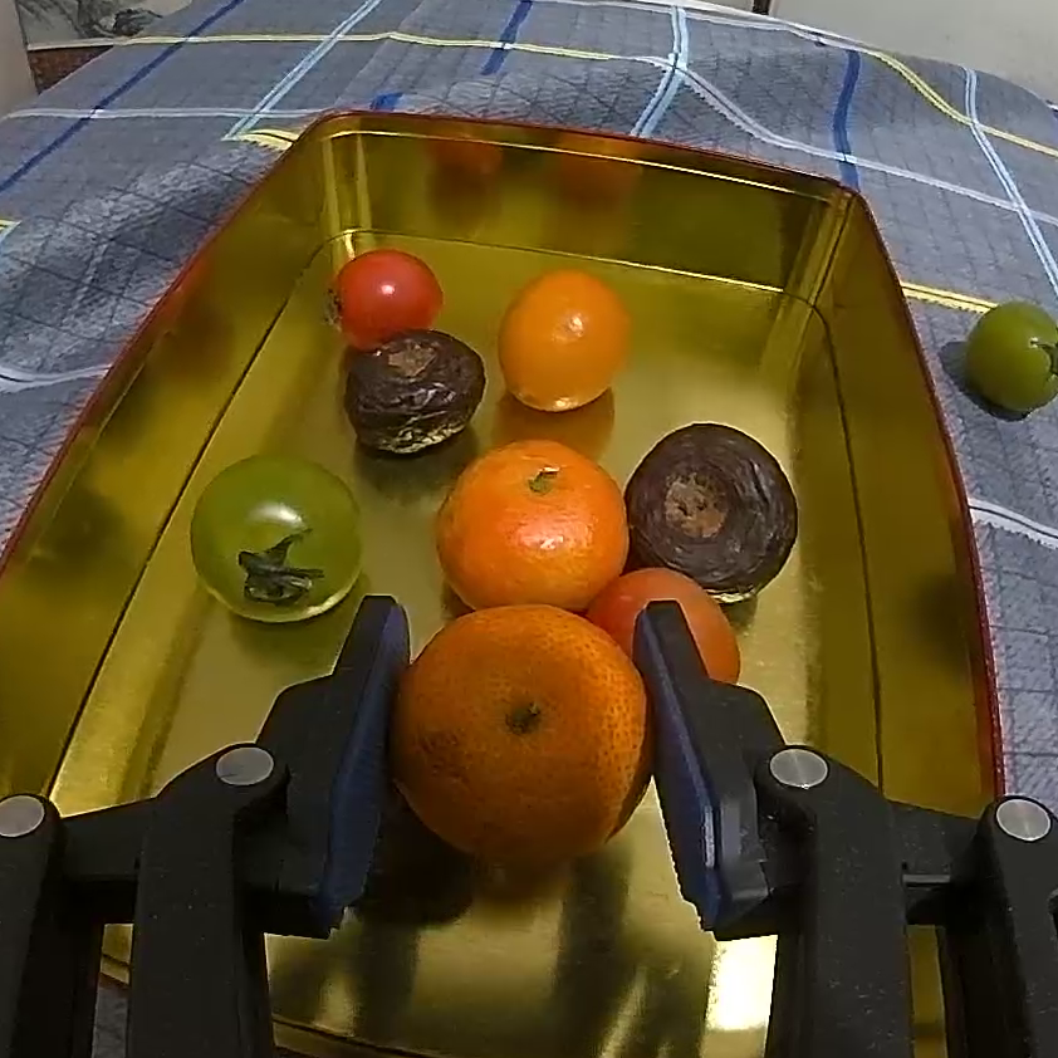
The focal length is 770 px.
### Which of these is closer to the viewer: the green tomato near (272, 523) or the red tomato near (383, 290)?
the green tomato

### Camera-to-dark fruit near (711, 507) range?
16.3 centimeters

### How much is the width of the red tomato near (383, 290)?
3.0 centimeters

